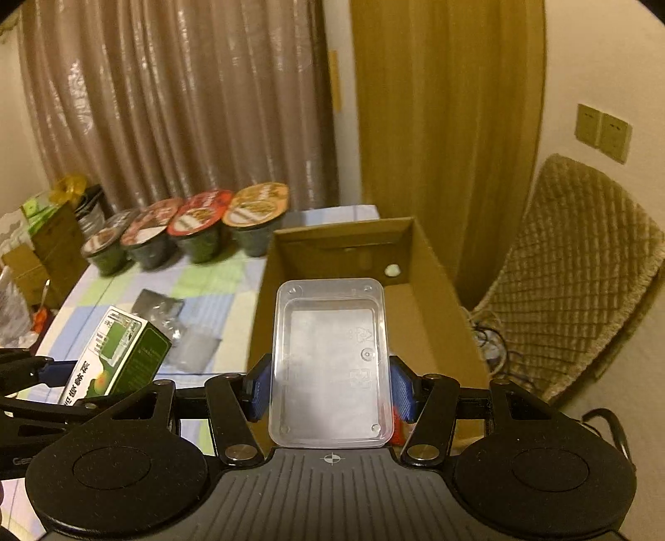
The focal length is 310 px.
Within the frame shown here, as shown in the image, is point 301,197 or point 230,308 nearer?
point 230,308

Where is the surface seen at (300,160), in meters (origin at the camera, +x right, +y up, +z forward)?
(-0.154, 0.649, 1.481)

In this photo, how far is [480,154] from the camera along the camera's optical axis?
675mm

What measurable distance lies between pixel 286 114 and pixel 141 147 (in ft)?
2.483

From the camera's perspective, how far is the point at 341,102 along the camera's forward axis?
0.878 m

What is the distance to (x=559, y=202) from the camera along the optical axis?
0.556m

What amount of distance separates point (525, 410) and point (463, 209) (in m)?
0.812

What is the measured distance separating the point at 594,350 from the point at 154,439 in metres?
0.689

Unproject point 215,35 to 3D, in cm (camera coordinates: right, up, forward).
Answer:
(-54.3, 118.4, 102.7)

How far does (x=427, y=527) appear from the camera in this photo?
38mm

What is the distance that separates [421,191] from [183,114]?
1.261 metres

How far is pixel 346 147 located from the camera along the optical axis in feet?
3.160

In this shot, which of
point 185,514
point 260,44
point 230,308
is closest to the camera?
point 185,514

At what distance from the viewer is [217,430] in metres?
0.065

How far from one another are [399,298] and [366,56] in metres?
0.506

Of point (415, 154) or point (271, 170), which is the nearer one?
point (415, 154)

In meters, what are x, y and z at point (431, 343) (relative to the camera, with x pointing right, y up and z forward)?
(0.141, -0.077, 0.419)

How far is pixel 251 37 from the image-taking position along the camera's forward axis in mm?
1043

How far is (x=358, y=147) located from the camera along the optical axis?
671 mm

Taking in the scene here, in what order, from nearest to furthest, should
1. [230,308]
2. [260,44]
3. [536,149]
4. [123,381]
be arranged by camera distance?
[123,381] < [230,308] < [536,149] < [260,44]

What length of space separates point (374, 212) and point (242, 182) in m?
1.106

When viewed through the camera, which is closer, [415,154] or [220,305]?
[220,305]

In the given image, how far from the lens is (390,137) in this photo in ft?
2.122
